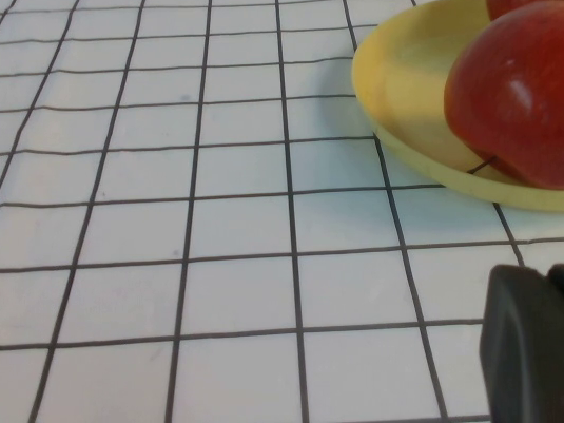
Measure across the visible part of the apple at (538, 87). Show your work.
Actual span ≈ 7.6 cm
Endpoints: (538, 1), (538, 187)
Apparent span = 187 - 1 = 186 px
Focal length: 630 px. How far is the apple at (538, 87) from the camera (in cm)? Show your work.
Depth = focal length * actual span / apparent span = 630 * 7.6 / 186 = 25.7 cm
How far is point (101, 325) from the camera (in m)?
0.249
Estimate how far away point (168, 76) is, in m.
0.377
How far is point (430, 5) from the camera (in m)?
0.380
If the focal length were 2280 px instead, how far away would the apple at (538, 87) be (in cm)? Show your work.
Depth = focal length * actual span / apparent span = 2280 * 7.6 / 186 = 93.2 cm
